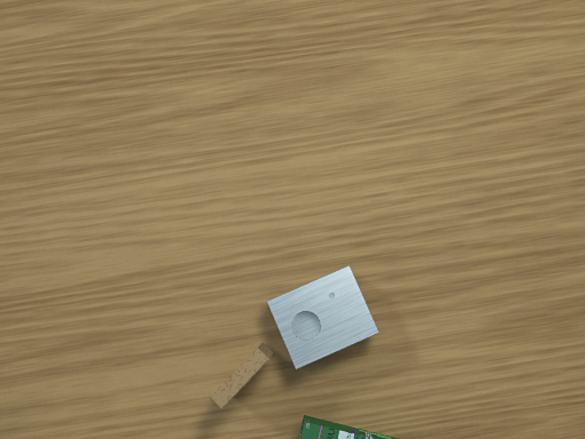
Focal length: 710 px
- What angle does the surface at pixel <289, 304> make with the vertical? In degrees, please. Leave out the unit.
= 90
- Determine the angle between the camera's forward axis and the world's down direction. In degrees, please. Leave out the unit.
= 7
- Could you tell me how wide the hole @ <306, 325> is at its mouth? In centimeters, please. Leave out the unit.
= 2.1
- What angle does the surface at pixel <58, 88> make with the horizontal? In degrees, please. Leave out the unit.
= 0
